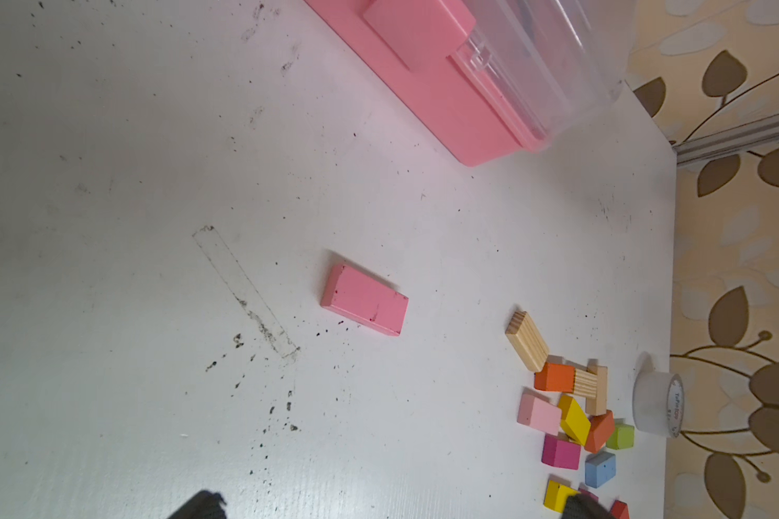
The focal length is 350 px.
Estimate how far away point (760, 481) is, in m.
0.61
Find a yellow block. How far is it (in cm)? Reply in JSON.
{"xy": [576, 425], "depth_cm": 41.7}
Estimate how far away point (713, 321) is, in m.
0.68
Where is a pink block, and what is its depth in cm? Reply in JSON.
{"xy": [360, 298], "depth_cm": 23.4}
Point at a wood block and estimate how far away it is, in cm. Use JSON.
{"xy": [524, 335], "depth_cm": 35.5}
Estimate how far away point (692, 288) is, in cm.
71.5
